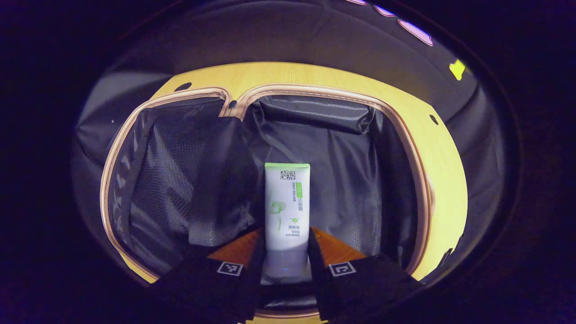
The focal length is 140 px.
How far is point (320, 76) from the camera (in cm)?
29.5
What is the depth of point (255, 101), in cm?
17.1
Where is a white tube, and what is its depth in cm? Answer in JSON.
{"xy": [276, 264], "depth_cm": 9.4}
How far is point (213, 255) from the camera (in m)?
0.072
